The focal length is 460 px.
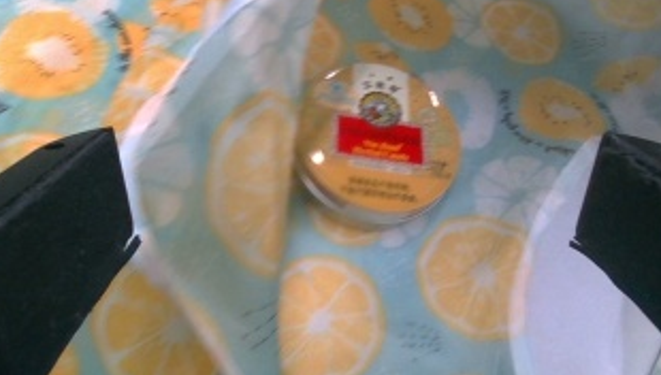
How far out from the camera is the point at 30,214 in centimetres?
6.2

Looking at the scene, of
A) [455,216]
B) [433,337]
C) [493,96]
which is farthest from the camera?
[493,96]

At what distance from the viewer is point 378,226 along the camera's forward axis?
0.196 m

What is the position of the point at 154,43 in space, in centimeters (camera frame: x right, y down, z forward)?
(-8.1, -6.6, 21.0)

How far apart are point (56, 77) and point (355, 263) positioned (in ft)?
0.483

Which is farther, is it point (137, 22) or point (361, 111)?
point (137, 22)

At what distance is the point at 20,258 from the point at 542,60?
0.864 feet

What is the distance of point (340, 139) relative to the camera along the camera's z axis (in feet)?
0.602

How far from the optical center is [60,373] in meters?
0.144

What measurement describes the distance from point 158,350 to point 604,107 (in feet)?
0.801

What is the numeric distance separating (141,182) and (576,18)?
264 mm

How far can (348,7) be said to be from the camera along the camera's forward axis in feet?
0.804

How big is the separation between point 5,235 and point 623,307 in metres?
0.230

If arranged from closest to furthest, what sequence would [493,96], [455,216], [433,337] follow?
[433,337]
[455,216]
[493,96]

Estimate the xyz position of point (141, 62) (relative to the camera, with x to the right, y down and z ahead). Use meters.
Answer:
(-0.084, -0.056, 0.204)

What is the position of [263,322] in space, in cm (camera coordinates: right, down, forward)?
(-2.3, 4.7, 16.1)

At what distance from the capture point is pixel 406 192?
0.590ft

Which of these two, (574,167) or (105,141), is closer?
(105,141)

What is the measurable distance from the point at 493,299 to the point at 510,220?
1.46 inches

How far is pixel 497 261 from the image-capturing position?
0.197 meters

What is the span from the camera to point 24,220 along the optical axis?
0.061m

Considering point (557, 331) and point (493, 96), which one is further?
point (493, 96)

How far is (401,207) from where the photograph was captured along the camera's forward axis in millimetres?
177
